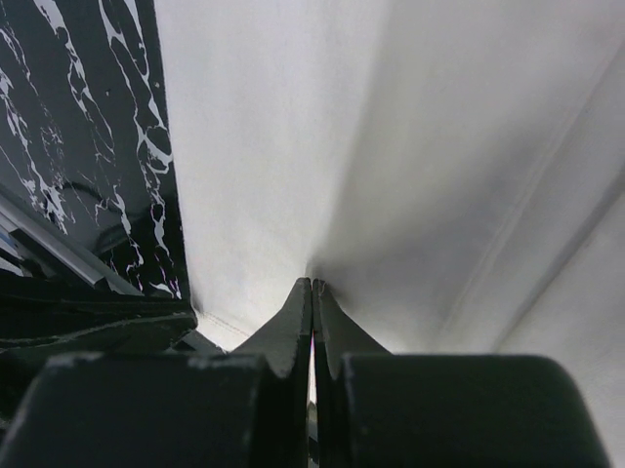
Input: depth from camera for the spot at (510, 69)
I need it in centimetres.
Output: 8.2 cm.
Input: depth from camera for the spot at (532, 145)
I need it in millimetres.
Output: 87 mm.
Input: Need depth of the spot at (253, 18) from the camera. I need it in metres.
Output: 0.110 m.
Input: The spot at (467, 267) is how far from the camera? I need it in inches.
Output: 4.4 in.
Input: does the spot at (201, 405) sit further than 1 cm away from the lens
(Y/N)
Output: Y.
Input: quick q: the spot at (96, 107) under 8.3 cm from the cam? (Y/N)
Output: N.
